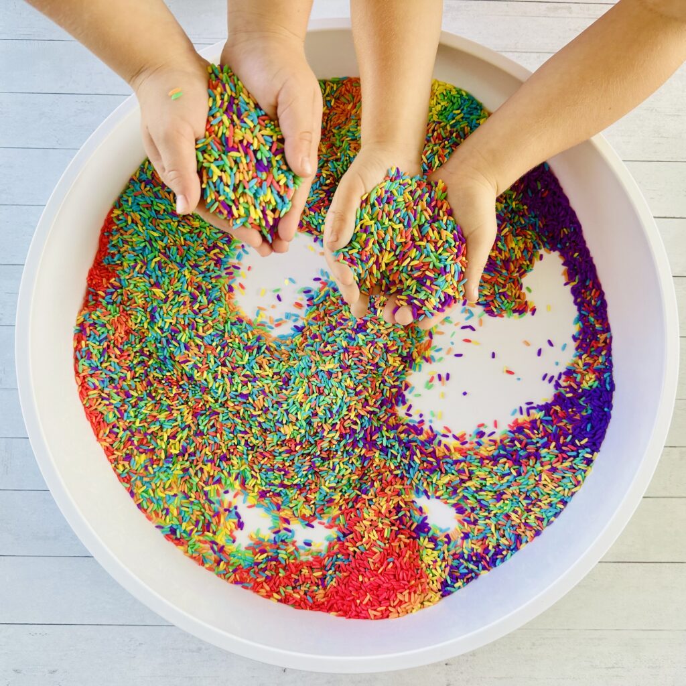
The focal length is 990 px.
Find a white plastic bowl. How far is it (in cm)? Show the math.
Position in the image: (314, 630)
Edge pixels: (31, 429), (674, 386)
Size in pixels = sqrt((674 - 31)^2 + (429 - 386)^2) = 644 px
Actual size: about 42.4 cm
Distance = focal length * actual size / size in pixels = 990 * 42.4 / 644 = 65.2 cm
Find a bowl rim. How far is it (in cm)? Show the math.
Position in the image: (303, 656)
Edge pixels: (25, 421), (668, 421)
Size in pixels = 668 - 25 = 643 px
Actual size: about 40.7 cm
Distance = focal length * actual size / size in pixels = 990 * 40.7 / 643 = 62.7 cm
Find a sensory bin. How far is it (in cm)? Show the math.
Position in the image: (333, 395)
Edge pixels: (78, 362), (601, 436)
Size in pixels = sqrt((601 - 78)^2 + (436 - 362)^2) = 528 px
Actual size: about 35.8 cm
Distance = focal length * actual size / size in pixels = 990 * 35.8 / 528 = 67.1 cm
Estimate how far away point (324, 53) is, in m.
0.661
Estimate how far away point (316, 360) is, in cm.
66.8
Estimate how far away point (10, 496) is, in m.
0.702
